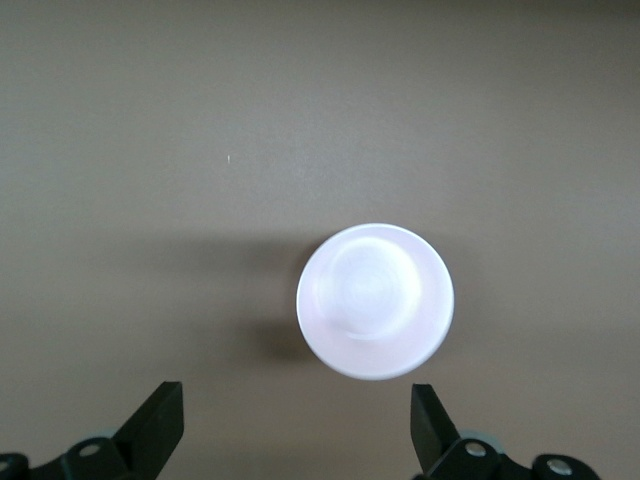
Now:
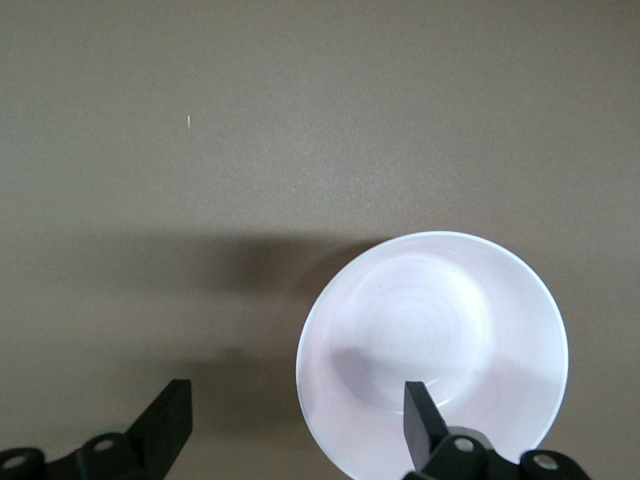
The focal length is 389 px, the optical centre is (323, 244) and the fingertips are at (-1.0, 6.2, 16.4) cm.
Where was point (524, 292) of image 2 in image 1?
[429, 260]
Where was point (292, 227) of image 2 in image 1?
[293, 223]
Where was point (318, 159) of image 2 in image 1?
[308, 180]
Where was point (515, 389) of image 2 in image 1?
[430, 318]
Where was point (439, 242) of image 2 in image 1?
[379, 230]
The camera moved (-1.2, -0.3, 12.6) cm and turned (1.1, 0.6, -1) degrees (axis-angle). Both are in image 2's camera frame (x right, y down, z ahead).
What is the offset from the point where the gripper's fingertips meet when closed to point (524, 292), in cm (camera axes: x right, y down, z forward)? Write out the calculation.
Match in image 1: (429, 260)
Lens distortion: small
Without the rotation = (429, 260) rotated by (-1.1, -0.6, 1) degrees = (424, 269)
Shift in x = 424 - 524 = -100 px
Pixels from centre = 424 - 323 = 101 px
Depth = (focal length * move right - pixels from centre * move ahead) / shift = (389 * (-1.2) - 101 * 12.6) / (-100) = (-466.8 - 1272.6) / (-100) = -1739.4 / (-100) = 17.4 cm
Right of the camera = (x - centre x) * depth / focal length = (524 - 323) * 17.4 / 389 = 9.0 cm
Down from the camera = (y - centre y) * depth / focal length = (292 - 244) * 17.4 / 389 = 2.1 cm
From the fingertips = (right, down, depth) - fingertips = (9.0, 2.1, 17.4) - (-1.0, 6.2, 16.4) = (10.0, -4.1, 1.0) cm
If I closed now, would that point be between the fingertips? no
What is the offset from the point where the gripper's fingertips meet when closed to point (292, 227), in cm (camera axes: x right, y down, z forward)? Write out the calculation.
Match in image 1: (293, 223)
Lens distortion: small
Without the rotation = (293, 223) rotated by (-1.1, -0.6, 1) degrees = (289, 230)
Shift in x = 289 - 292 = -3 px, too small to triangulate
Depth by eye ≈ 20.2 cm
Right of the camera = (x - centre x) * depth / focal length = (292 - 323) * 20.2 / 389 = -1.6 cm
Down from the camera = (y - centre y) * depth / focal length = (227 - 244) * 20.2 / 389 = -0.9 cm
From the fingertips = (right, down, depth) - fingertips = (-1.6, -0.9, 20.2) - (-1.0, 6.2, 16.4) = (-0.6, -7.1, 3.8) cm
If I closed now, would that point be between the fingertips? no
